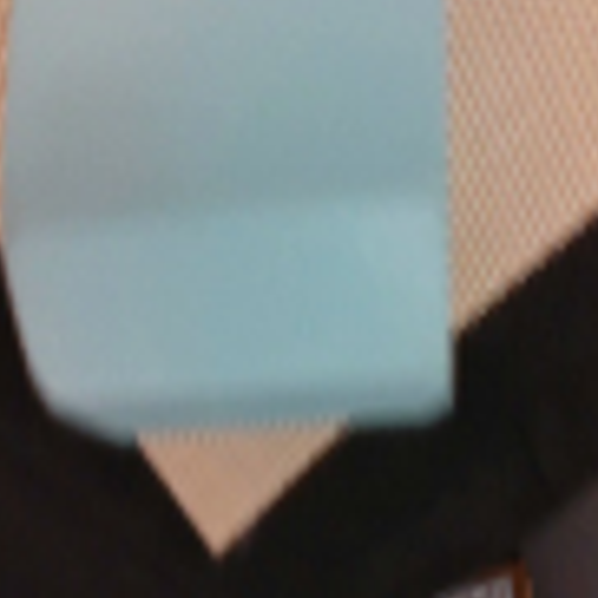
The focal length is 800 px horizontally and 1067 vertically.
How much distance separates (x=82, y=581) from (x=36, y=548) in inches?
0.52

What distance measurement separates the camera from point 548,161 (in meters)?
0.17

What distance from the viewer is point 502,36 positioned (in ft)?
0.51

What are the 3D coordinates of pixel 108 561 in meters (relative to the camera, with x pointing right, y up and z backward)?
(-0.047, -0.049, -0.199)

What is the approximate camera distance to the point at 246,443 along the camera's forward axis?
7.39 inches

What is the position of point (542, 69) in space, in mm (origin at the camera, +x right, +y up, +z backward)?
(48, 34, -159)

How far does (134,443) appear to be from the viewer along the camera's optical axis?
0.609 ft

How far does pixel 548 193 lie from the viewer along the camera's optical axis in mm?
169

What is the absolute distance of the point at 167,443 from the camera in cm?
18.6

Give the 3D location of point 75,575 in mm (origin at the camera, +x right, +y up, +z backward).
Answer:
(-55, -51, -200)

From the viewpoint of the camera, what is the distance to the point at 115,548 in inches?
7.79

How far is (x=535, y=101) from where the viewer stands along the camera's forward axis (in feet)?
0.53

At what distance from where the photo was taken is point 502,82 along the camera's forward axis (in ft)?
0.52
